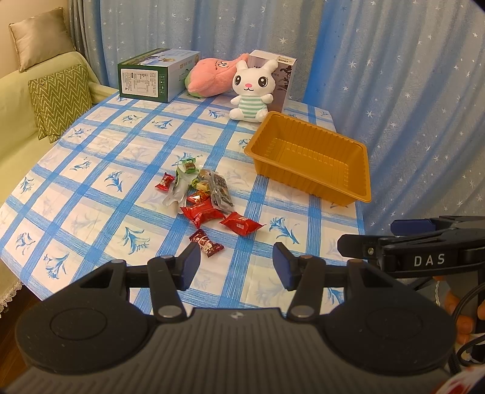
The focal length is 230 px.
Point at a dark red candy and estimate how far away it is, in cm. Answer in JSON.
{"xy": [207, 242], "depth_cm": 35.3}
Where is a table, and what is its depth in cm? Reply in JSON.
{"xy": [91, 181], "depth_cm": 42.4}
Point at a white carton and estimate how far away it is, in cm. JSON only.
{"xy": [282, 78], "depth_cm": 60.2}
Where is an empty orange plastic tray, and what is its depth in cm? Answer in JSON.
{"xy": [312, 157], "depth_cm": 56.2}
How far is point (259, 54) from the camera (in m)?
0.595
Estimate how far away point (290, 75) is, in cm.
58.9
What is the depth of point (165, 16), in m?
0.781
